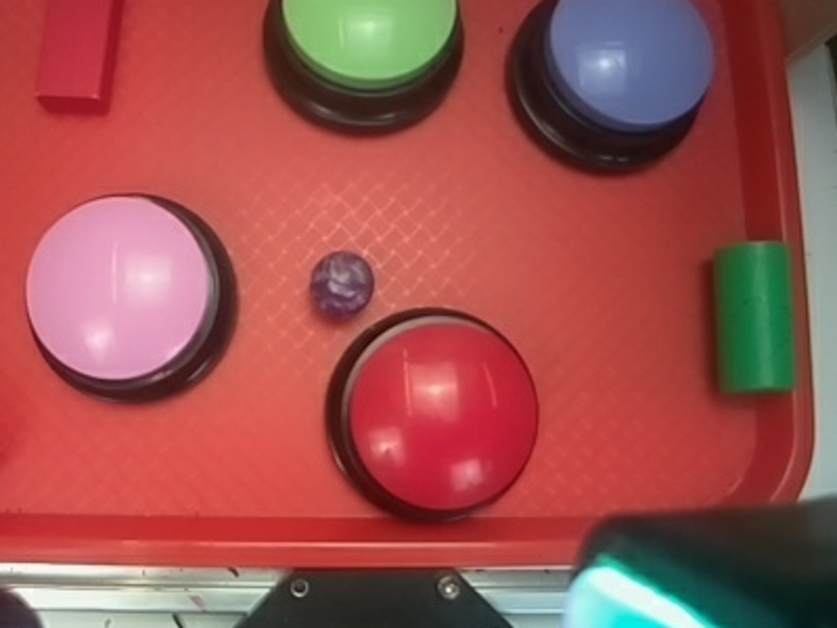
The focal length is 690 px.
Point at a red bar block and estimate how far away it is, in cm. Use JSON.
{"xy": [80, 7], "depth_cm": 29.4}
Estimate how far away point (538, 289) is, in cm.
30.1
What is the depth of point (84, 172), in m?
0.299
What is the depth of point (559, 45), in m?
0.279
